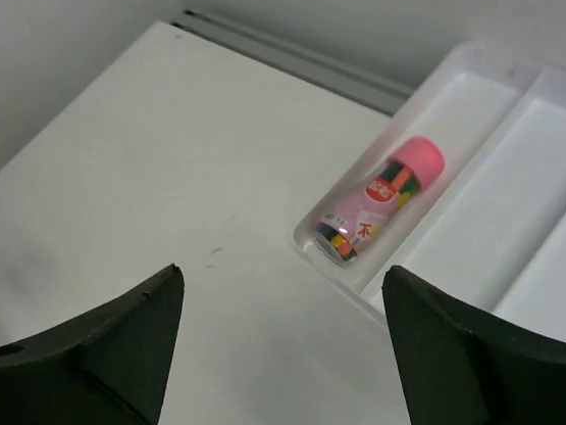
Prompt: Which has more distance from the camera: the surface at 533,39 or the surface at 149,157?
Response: I'd go with the surface at 149,157.

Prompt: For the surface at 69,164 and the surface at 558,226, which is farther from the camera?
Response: the surface at 69,164

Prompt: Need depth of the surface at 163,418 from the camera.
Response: About 33.1 centimeters.

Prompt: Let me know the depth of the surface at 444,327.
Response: Its depth is about 9.3 centimeters.

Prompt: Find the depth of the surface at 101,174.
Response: About 48.6 centimeters from the camera.

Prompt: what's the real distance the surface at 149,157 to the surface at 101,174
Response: It comes to 6.4 centimeters.

